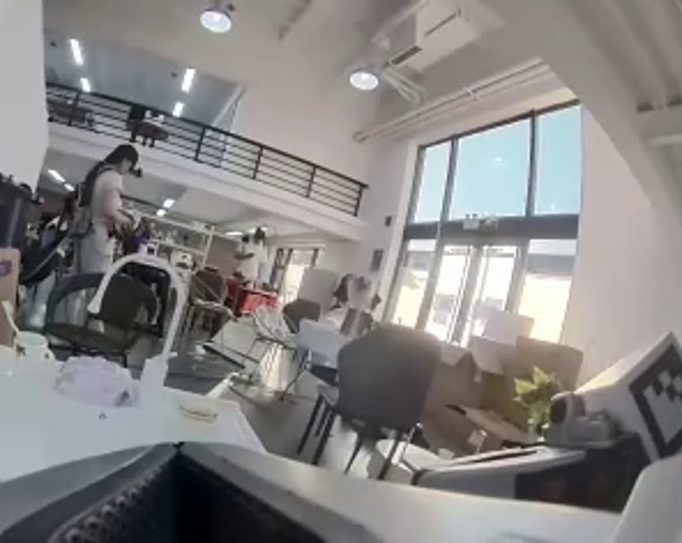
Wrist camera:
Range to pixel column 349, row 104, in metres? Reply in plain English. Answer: Depth: 7.42 m.
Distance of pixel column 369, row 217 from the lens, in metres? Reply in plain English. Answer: Looks like 7.80 m.
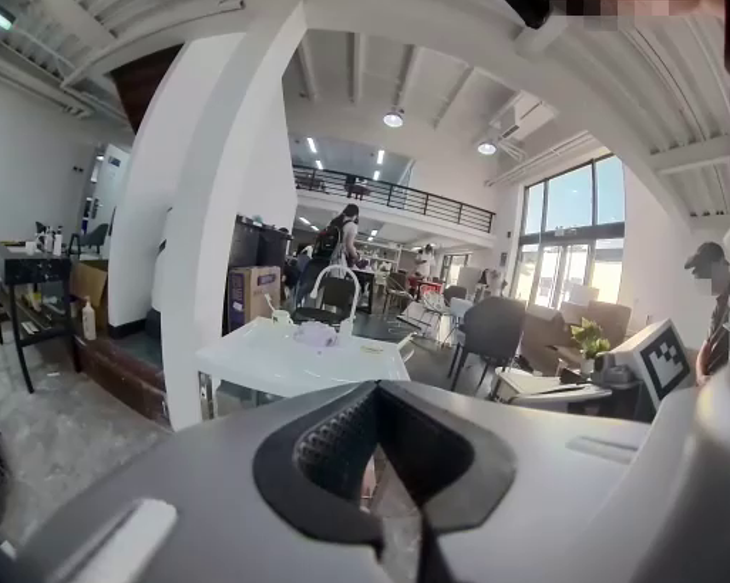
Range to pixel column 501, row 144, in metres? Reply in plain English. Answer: Depth: 4.72 m.
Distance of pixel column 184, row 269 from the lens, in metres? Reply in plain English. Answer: Looks like 0.79 m.
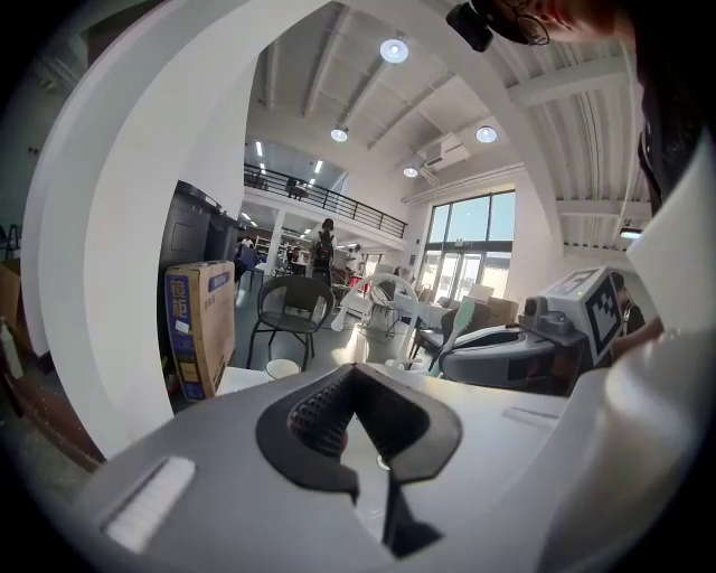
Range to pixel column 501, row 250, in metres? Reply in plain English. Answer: Depth: 4.00 m.
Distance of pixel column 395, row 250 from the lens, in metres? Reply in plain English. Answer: Looks like 7.39 m.
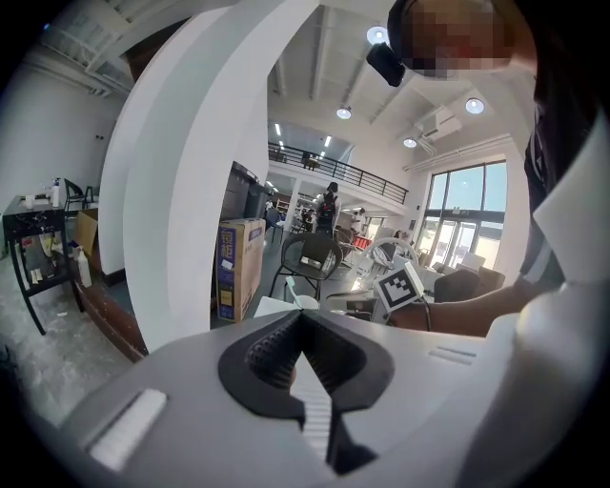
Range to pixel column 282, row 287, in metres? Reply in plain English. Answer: Depth: 1.58 m.
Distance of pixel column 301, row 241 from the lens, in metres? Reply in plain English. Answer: Looks like 1.47 m.
